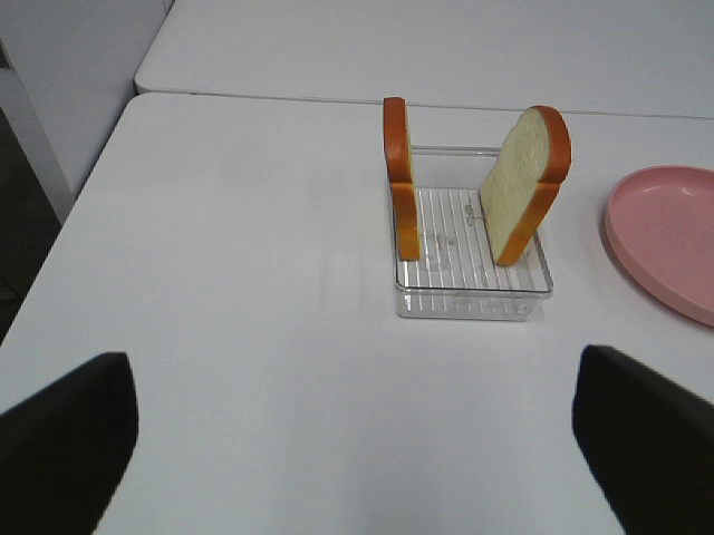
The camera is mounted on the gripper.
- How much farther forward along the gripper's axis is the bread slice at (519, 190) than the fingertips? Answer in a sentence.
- The along-axis distance from the fingertips to the bread slice at (519, 190) works out to 37.8 cm.
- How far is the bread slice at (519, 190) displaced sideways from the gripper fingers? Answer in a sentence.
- Relative to the jaws, the side-to-side position of the bread slice at (519, 190) is 15.4 cm to the right.
